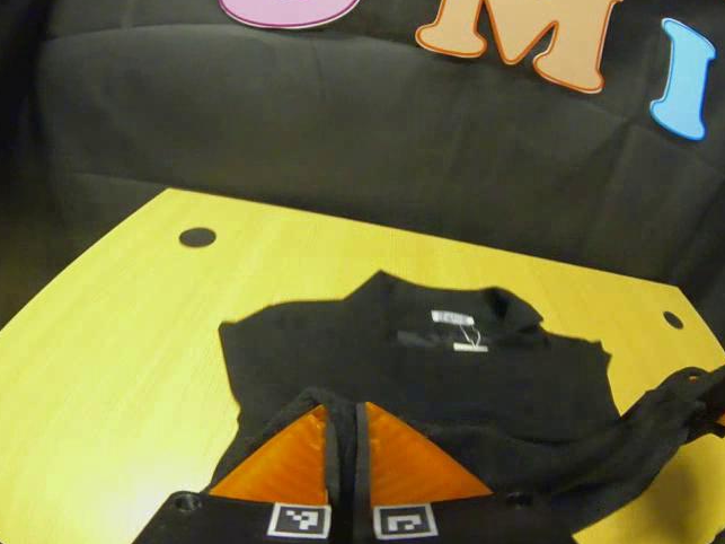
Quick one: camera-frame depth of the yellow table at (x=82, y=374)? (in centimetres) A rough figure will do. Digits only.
23
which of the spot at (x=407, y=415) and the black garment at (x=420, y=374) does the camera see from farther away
black garment at (x=420, y=374)
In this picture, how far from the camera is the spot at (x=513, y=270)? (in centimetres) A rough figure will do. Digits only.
50
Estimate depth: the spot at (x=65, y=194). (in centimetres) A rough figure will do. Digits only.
59
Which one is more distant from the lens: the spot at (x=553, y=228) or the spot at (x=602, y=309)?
spot at (x=553, y=228)
